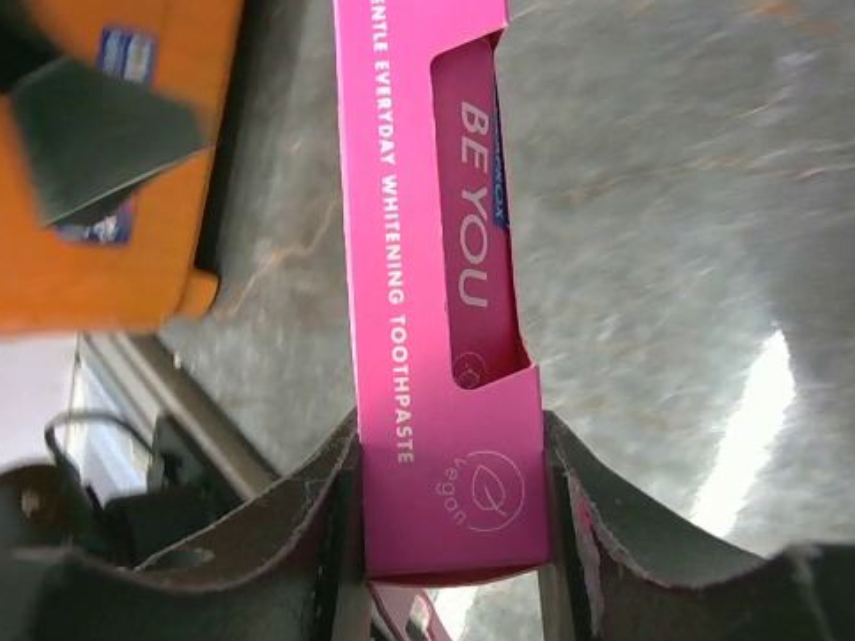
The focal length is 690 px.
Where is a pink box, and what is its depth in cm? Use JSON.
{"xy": [448, 392], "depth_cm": 11.7}
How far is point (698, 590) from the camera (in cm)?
4.5
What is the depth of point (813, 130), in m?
0.208
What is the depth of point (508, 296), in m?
0.130
